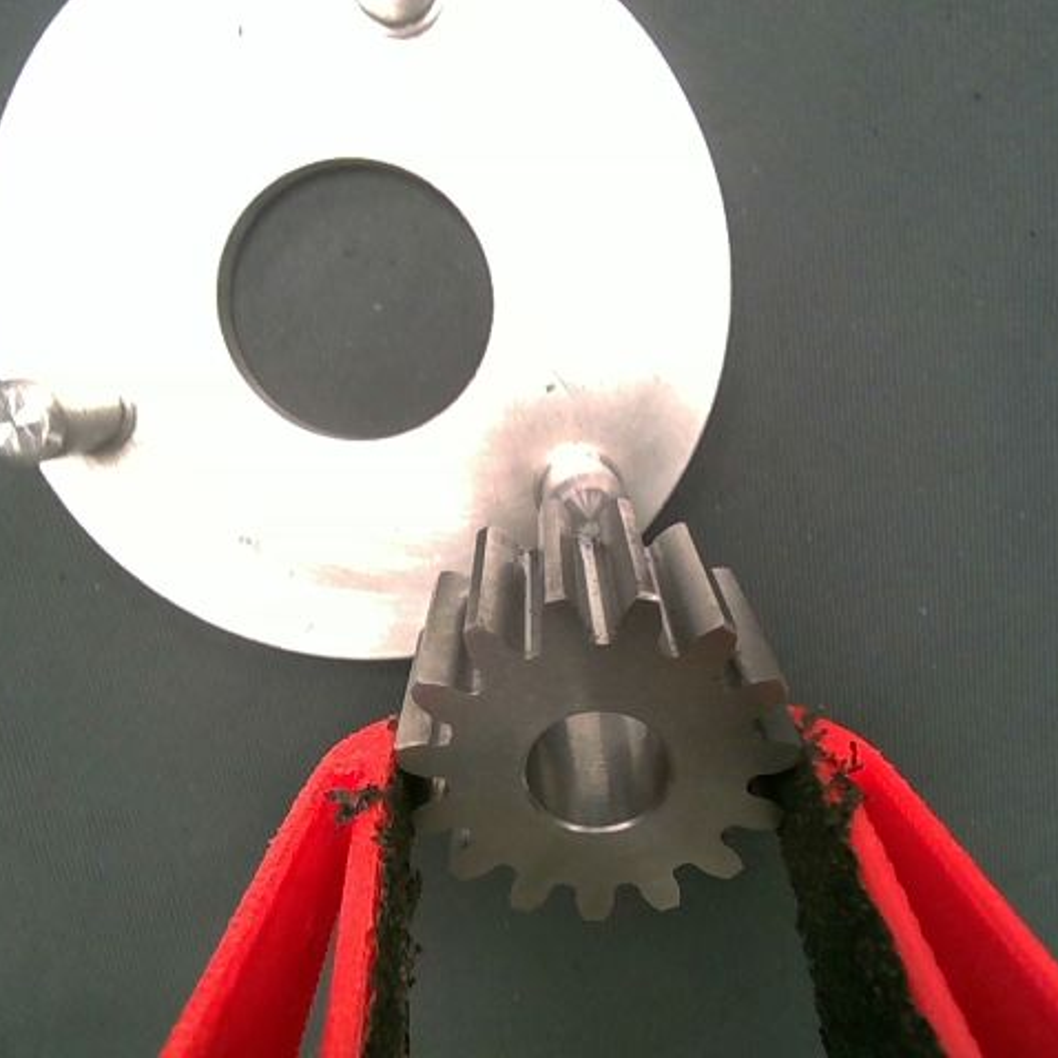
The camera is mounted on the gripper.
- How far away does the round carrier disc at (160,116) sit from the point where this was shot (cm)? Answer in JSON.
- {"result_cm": 14.9}
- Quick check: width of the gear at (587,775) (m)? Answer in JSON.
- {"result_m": 0.038}
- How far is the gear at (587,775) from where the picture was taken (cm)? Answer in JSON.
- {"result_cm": 9.4}
